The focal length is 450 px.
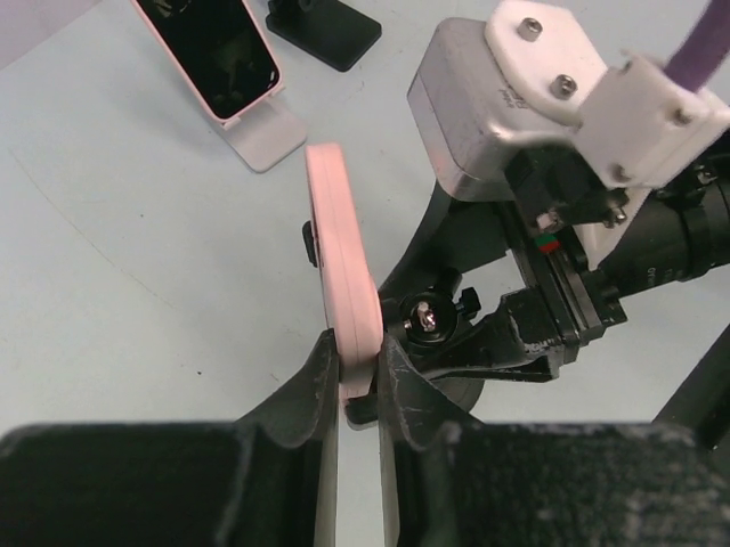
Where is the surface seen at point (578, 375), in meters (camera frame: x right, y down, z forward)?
(0.171, 0.080, 0.361)

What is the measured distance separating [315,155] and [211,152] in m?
0.32

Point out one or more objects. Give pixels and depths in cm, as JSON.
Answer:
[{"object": "white stand", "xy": [268, 131], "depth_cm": 43.7}, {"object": "pink case", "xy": [342, 262], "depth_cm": 13.7}]

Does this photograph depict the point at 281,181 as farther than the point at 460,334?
Yes

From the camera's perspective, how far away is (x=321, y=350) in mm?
121

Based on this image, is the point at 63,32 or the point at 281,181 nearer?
the point at 281,181

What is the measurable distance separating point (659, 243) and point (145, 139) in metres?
0.46

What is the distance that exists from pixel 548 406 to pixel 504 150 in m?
0.28

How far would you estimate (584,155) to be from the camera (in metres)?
0.13

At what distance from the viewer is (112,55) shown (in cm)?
48.5

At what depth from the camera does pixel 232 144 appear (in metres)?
0.43

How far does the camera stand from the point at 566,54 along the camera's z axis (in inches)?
5.53

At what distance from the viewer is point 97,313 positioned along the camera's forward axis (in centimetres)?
39.4

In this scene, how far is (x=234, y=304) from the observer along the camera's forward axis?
39.1cm

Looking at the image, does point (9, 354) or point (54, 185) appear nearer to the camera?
point (9, 354)

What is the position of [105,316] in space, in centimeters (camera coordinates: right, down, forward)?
(-23.4, 3.5, 39.3)

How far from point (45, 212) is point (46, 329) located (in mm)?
119

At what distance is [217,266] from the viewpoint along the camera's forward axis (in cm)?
40.3
